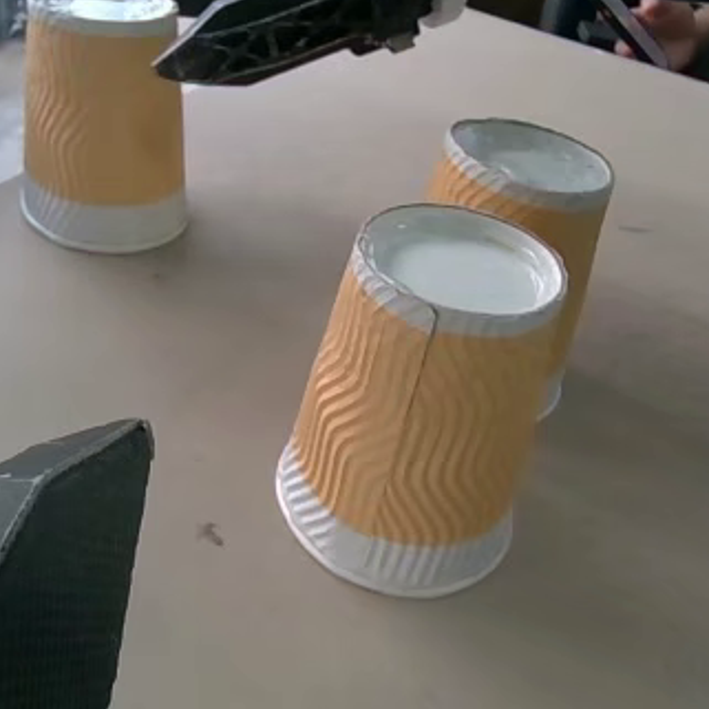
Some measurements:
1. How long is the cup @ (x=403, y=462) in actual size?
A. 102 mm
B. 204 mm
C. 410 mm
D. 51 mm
A
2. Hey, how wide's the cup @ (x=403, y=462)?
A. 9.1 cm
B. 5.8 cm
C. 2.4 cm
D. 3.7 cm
B
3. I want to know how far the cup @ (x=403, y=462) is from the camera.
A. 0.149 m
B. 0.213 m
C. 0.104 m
B
